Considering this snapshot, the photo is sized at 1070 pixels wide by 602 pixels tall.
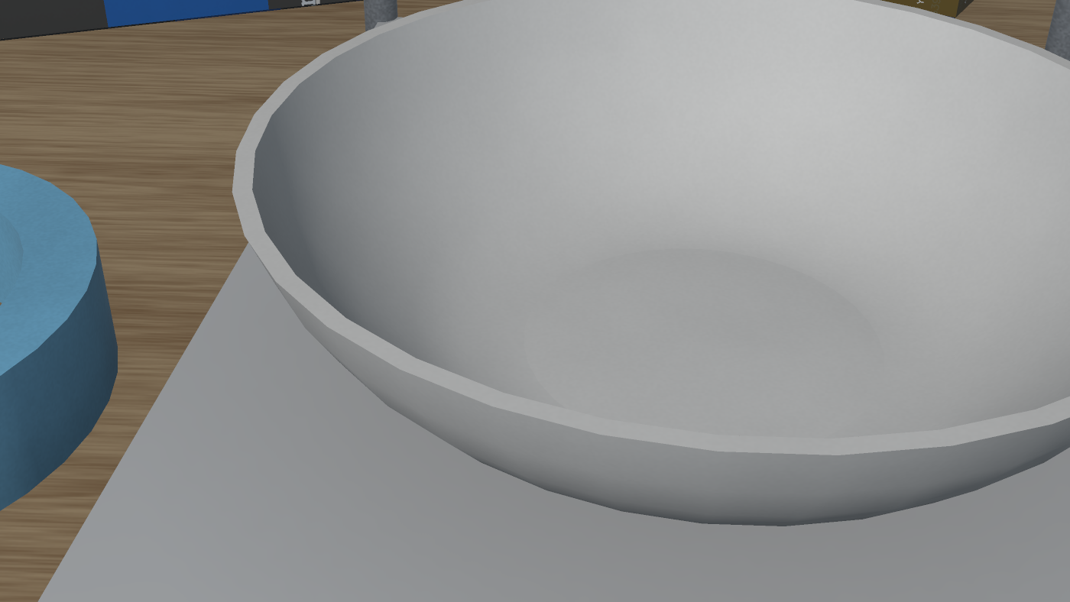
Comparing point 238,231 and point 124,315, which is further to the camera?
point 238,231

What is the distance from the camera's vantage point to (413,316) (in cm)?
23.2

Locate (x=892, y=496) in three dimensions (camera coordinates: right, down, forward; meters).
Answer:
(0.044, 0.024, 0.164)

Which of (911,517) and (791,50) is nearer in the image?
(911,517)

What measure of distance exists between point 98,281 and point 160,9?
0.178 metres

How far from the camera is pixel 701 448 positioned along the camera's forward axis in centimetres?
15.2

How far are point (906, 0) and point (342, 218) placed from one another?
0.245m

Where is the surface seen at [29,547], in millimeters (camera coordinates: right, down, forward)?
(-80, 39, 212)

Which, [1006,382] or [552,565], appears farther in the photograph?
[1006,382]

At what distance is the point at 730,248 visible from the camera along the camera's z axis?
26.5 centimetres

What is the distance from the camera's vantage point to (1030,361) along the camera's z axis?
0.218 metres

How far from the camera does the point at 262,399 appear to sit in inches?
9.01

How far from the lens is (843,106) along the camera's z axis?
274 millimetres

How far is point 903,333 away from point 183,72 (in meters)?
0.218

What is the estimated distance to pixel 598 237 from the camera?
26.7 cm

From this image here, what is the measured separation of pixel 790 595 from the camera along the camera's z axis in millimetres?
192

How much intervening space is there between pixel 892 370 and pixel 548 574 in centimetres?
7.6
